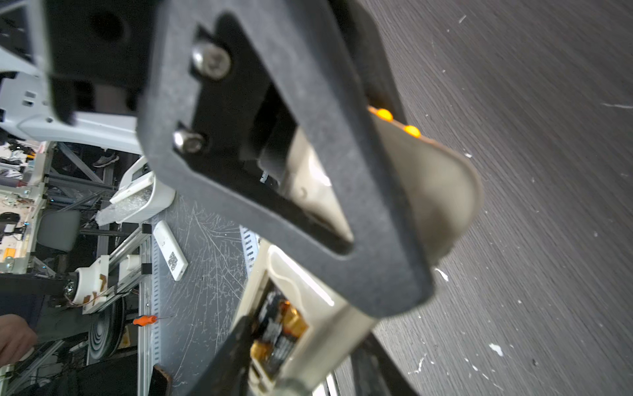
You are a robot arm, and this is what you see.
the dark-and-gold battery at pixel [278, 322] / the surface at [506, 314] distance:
25.9 cm.
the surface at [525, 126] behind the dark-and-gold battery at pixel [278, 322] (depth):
15.2 cm.
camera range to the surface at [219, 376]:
6.3 cm.
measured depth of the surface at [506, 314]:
22.0 cm.
